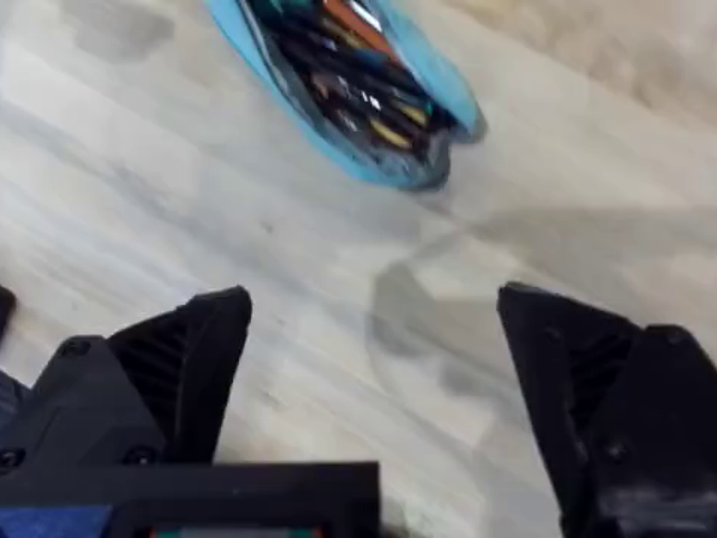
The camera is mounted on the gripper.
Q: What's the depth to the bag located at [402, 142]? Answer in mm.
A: 388
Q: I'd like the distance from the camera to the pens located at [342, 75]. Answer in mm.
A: 386
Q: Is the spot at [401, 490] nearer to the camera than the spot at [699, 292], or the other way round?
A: spot at [699, 292]
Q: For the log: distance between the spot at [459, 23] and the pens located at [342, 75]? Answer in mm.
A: 97
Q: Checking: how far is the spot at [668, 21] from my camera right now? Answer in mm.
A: 373
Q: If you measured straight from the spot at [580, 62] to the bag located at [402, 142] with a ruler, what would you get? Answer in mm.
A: 141
